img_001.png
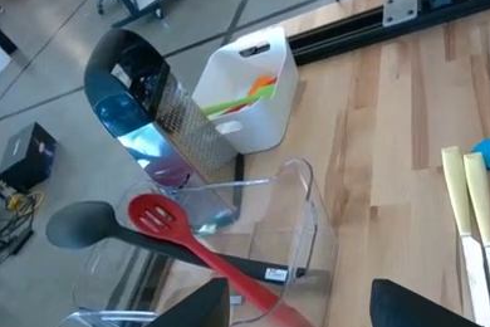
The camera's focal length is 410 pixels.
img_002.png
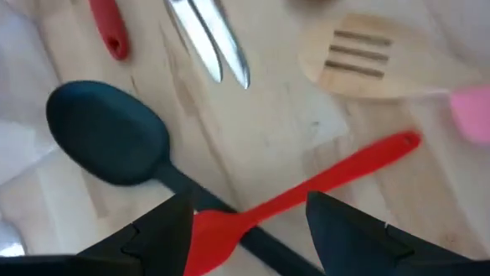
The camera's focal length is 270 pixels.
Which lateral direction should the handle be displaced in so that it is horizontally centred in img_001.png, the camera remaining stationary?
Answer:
left
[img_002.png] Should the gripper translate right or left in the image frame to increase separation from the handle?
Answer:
right
